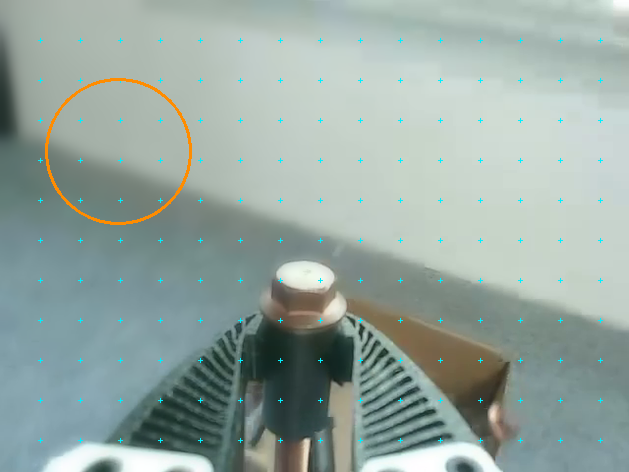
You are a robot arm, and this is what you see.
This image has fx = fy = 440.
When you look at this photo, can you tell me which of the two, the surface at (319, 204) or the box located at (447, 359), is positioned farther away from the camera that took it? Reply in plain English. the surface at (319, 204)
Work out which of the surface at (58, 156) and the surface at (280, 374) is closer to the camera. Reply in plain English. The surface at (280, 374), I think.
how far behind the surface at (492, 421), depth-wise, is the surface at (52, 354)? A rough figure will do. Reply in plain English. 7 centimetres.
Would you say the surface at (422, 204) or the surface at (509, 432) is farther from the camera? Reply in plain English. The surface at (422, 204) is farther.
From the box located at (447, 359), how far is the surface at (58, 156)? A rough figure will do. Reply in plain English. They're about 60 centimetres apart.
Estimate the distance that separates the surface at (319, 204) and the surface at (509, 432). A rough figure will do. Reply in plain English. I'd say 32 centimetres.
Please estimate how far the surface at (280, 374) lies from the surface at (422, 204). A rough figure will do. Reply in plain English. Close to 37 centimetres.
